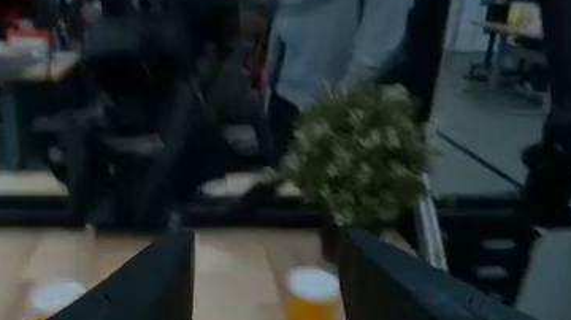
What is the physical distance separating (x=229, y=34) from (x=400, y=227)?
0.45m

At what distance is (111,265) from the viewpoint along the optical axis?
0.58 m

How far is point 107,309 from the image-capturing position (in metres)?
0.07

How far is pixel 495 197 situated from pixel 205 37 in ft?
2.07

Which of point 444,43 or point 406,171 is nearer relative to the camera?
point 406,171

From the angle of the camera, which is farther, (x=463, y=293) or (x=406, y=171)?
(x=406, y=171)

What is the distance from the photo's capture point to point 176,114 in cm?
34.3

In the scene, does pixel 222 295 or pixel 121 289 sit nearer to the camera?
pixel 121 289

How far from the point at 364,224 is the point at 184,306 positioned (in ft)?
1.58

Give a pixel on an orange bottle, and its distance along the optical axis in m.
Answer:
(310,309), 0.464 m

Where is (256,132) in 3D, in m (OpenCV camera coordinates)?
(-0.021, -0.019, 0.359)

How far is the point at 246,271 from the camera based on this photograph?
599 mm

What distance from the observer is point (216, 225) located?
0.69 metres

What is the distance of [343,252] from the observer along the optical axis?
0.10 metres

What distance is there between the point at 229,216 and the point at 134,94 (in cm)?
36.1

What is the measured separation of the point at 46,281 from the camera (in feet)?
1.76

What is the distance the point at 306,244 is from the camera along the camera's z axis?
677mm

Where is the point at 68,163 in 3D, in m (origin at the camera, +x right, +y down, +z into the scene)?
(-0.152, 0.003, 0.344)
